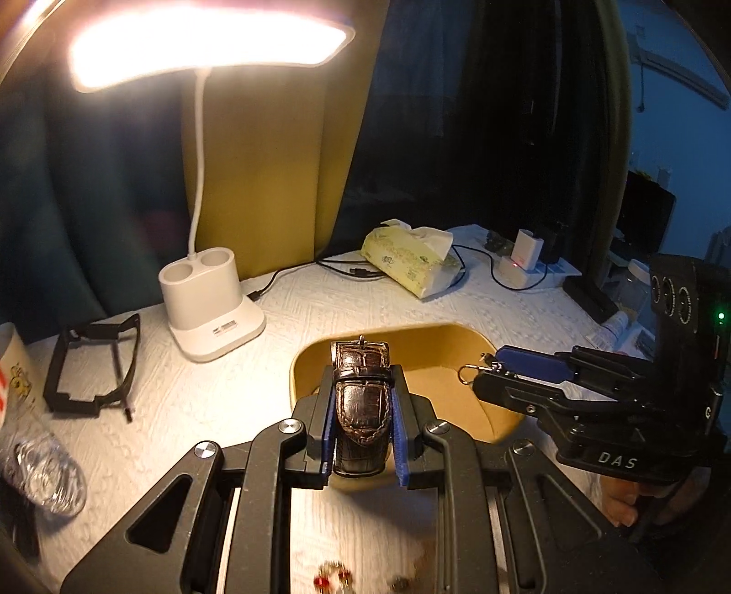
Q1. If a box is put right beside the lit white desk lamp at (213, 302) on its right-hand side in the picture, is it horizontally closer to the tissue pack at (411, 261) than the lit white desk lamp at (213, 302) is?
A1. yes

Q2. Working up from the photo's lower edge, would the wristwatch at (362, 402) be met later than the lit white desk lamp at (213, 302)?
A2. no

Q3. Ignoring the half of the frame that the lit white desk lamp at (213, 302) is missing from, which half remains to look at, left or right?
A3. left

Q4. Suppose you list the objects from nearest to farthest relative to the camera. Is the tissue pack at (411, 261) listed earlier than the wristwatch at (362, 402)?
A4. no

